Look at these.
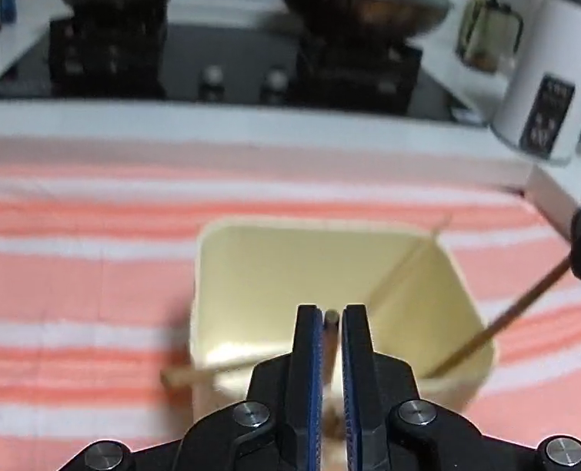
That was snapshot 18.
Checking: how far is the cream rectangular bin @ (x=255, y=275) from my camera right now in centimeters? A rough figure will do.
32 cm
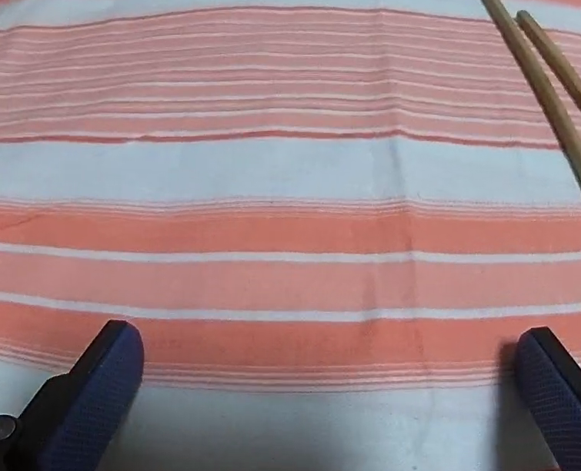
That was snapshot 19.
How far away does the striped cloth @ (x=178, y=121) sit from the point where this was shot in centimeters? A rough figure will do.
16 cm
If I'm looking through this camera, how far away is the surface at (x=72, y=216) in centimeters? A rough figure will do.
14 cm
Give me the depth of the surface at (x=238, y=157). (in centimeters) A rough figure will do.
15 cm
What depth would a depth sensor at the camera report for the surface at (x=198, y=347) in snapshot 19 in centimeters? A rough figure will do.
12 cm
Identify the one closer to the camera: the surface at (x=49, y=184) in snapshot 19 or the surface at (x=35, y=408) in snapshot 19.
the surface at (x=35, y=408) in snapshot 19
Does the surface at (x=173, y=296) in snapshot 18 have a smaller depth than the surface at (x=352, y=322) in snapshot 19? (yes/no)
no
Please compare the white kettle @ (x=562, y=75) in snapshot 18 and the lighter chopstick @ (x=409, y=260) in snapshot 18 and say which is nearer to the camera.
the lighter chopstick
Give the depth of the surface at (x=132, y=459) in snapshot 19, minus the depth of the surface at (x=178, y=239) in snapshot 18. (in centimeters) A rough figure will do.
-36 cm
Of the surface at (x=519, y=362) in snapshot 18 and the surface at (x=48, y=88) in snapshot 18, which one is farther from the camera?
the surface at (x=48, y=88) in snapshot 18
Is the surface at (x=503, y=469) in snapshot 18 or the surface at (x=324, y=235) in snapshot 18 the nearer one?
the surface at (x=503, y=469) in snapshot 18
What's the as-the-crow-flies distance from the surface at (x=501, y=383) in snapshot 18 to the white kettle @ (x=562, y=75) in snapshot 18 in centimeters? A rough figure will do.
44 cm
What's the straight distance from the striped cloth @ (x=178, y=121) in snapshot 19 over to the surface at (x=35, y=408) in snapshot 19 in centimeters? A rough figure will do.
11 cm
